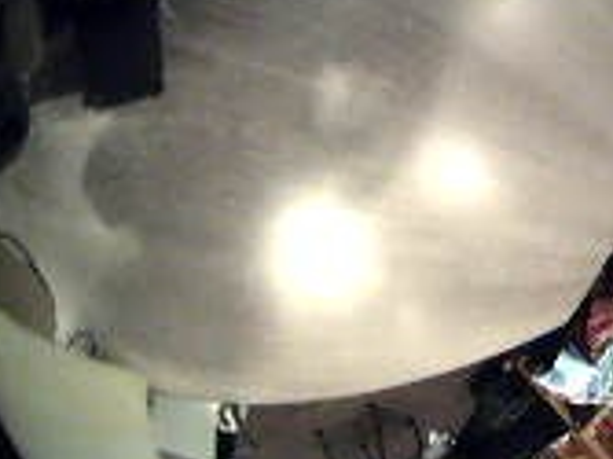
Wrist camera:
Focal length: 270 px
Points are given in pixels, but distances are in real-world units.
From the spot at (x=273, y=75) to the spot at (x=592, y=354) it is 1.464 m.
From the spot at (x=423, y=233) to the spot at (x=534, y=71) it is 0.158 m.
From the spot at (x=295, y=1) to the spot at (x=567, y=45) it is 0.215 m.
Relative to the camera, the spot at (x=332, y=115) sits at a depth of 0.160 m.
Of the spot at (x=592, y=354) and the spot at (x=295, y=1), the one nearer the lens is the spot at (x=295, y=1).
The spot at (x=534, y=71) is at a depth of 0.135 m.
